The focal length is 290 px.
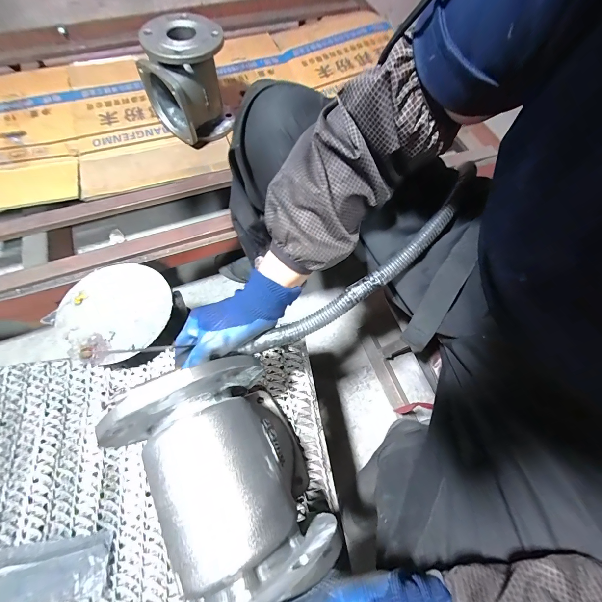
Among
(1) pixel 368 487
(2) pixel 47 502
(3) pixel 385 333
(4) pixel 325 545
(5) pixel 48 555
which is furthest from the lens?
(3) pixel 385 333

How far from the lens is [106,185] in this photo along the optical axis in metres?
0.68

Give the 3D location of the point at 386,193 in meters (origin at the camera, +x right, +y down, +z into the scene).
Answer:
(0.085, -0.107, 0.287)

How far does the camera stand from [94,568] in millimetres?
334

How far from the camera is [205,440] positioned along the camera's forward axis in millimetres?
268

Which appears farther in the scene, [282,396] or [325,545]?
[282,396]

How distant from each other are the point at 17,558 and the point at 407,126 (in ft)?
2.02

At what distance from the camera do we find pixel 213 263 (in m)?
0.74

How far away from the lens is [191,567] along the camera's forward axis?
22.5 cm

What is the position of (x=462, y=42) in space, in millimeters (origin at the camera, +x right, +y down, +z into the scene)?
(100, -158, 179)

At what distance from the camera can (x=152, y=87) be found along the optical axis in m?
0.69

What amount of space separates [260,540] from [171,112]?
36.04 inches

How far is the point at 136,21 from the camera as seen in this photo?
2.982 feet

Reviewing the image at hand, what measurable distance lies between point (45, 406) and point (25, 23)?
1.73m

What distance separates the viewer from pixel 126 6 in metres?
1.25

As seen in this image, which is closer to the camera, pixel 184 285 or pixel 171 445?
pixel 171 445

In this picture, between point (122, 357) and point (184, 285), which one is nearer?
point (122, 357)

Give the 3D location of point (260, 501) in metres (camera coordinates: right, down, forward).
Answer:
(-0.036, 0.178, 0.253)

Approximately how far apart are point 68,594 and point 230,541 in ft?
0.89

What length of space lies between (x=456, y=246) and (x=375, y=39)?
0.98 meters

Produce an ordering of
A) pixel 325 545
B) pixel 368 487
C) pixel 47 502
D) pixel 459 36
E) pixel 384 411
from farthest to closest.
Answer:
pixel 384 411
pixel 368 487
pixel 47 502
pixel 325 545
pixel 459 36

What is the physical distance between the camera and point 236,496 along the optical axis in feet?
0.81

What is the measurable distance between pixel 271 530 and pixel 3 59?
138.1 cm
